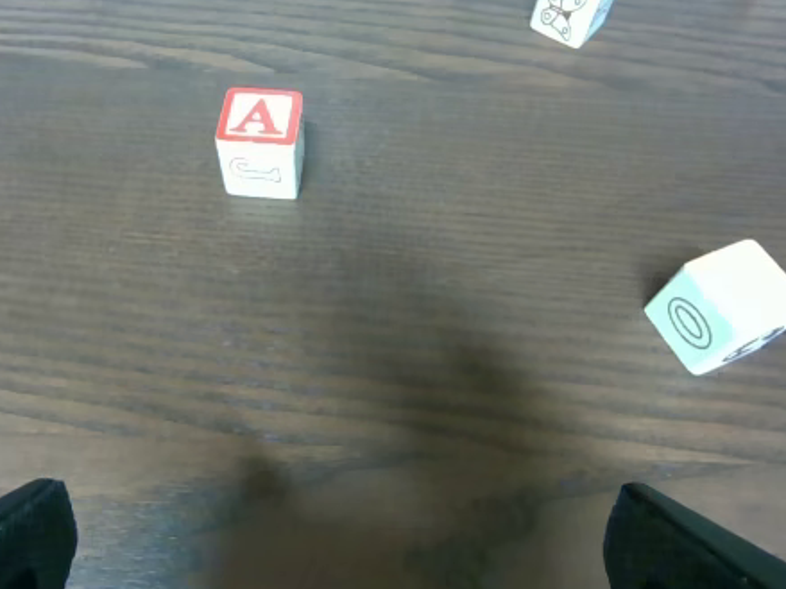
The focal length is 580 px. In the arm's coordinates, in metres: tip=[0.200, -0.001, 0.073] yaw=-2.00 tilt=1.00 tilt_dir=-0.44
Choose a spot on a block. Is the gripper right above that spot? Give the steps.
Block: at (731, 303)
Where the gripper would land: (324, 576)
Gap right in the picture ≈ 0.126 m
Gap up in the picture ≈ 0.076 m
Picture right, in the arm's axes = (cos(yaw), sin(yaw)) = (cos(-2.00), sin(-2.00)) = (-0.416, -0.909)
Picture up, in the arm's axes = (-sin(yaw), cos(yaw)) = (0.909, -0.416)
Move = gap right * picture right + gap up * picture up = 0.126 * (-0.416, -0.909) + 0.076 * (0.909, -0.416) = (0.017, -0.146) m
New position = tip + move = (0.200, -0.001) + (0.017, -0.146) = (0.217, -0.147) m
Length of the move = sqrt(0.017^2 + (-0.146)^2) = 0.147 m
Lined up (within 0.02 m)? 0.147 >= 0.02, so no
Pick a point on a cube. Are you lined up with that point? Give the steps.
Cube: at (572, 9)
Where the gripper would land: (324, 576)
Gap right in the picture ≈ 0.114 m
Gap up in the picture ≈ 0.250 m
Picture right, in the arm's axes = (cos(yaw), sin(yaw)) = (cos(-2.00), sin(-2.00)) = (-0.416, -0.909)
Picture up, in the arm's axes = (-sin(yaw), cos(yaw)) = (0.909, -0.416)
Move = gap right * picture right + gap up * picture up = 0.114 * (-0.416, -0.909) + 0.250 * (0.909, -0.416) = (0.180, -0.208) m
New position = tip + move = (0.200, -0.001) + (0.180, -0.208) = (0.380, -0.209) m
Length of the move = sqrt(0.180^2 + (-0.208)^2) = 0.275 m
Lined up (within 0.02 m)? 0.275 >= 0.02, so no
